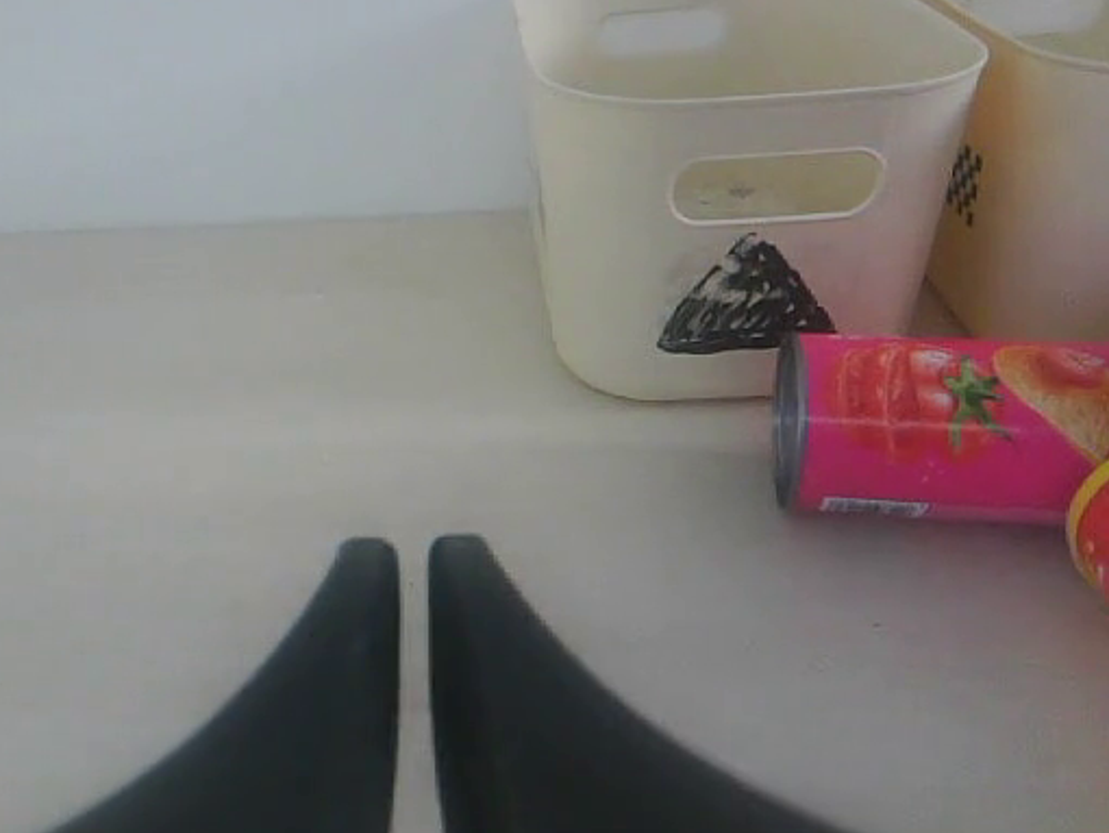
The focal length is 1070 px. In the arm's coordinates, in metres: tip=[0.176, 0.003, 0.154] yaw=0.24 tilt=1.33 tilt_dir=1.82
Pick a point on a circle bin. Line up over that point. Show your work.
Circle bin: at (749, 118)
Where the gripper would land: below the image
Offset right in the image ≈ 0.121 m
Offset up in the image ≈ 0.299 m
Image right, in the arm's axes = (cos(yaw), sin(yaw)) = (cos(0.24), sin(0.24)) = (0.971, 0.238)
Image up, in the arm's axes = (-sin(yaw), cos(yaw)) = (-0.238, 0.971)
Move = offset right × image right + offset up × image up = 0.121 × (0.971, 0.238) + 0.299 × (-0.238, 0.971) = (0.046, 0.319) m
Target = tip + move = (0.176, 0.003) + (0.046, 0.319) = (0.222, 0.322) m
Length of the move = √(0.046² + 0.319²) = 0.322 m
Lined up to begin with (within 0.02 m)? 0.322 ≥ 0.02, so no
